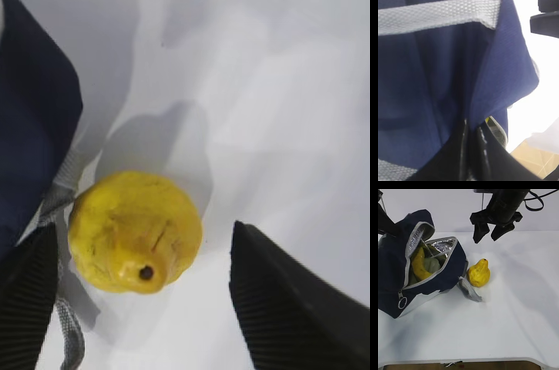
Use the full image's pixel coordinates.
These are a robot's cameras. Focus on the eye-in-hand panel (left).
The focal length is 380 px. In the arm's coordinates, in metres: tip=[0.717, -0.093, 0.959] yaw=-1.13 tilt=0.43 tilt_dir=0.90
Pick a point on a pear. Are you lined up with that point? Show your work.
Pear: at (134, 230)
Where the gripper would land: (172, 207)
Error right in the image ≈ -0.017 m
Error up in the image ≈ -0.008 m
Image right, in the arm's axes = (cos(yaw), sin(yaw)) = (cos(-1.13), sin(-1.13)) = (0.427, -0.904)
Image up, in the arm's axes = (-sin(yaw), cos(yaw)) = (0.904, 0.427)
Move = error right * image right + error up * image up = -0.017 * (0.427, -0.904) + (-0.008) * (0.904, 0.427) = (-0.014, 0.012) m
Goal = tip + move = (0.717, -0.093) + (-0.014, 0.012) = (0.703, -0.081) m
Distance to move = sqrt((-0.014)^2 + 0.012^2) = 0.018 m
Lined up (within 0.02 m)? 0.018 < 0.02, so yes
